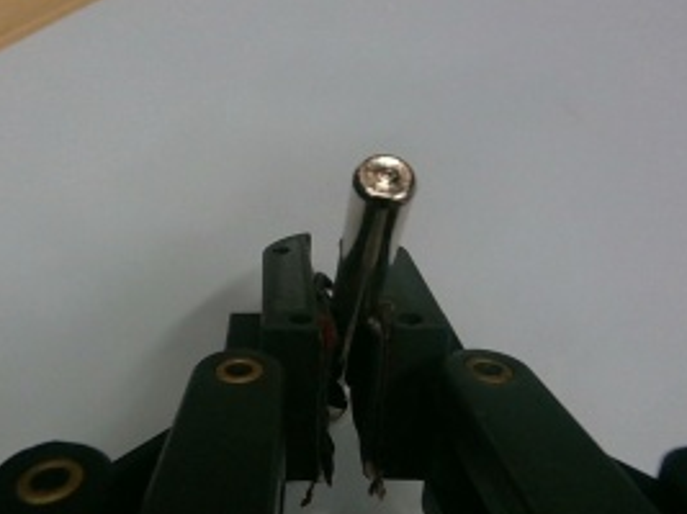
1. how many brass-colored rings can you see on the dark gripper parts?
three
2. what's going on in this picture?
a dark two-jaw gripper is holding a shiny metal cylinder upright over a plain pale surface.
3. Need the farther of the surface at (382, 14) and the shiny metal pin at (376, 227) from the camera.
the surface at (382, 14)
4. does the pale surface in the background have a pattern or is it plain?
it's plain
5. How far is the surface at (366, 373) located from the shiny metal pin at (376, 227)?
27 millimeters
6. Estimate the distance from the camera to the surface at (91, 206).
129 millimeters
